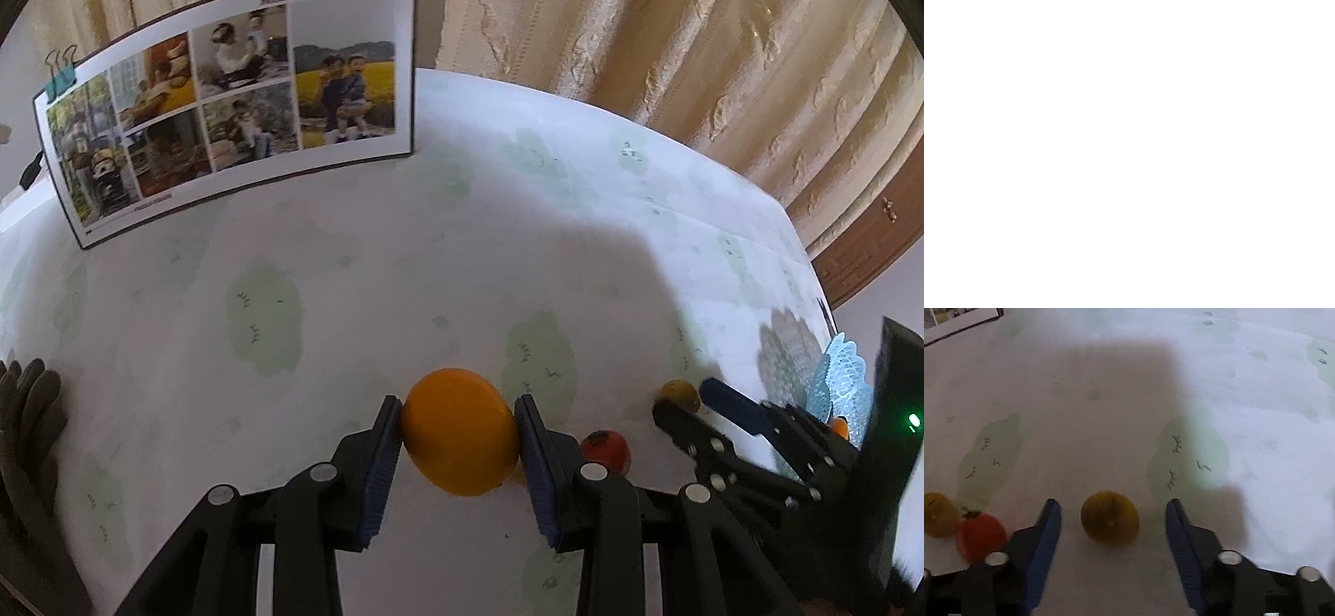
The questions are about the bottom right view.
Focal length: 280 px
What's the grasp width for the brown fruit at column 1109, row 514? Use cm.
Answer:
Around 2.7 cm
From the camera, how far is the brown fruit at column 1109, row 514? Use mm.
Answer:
Around 115 mm
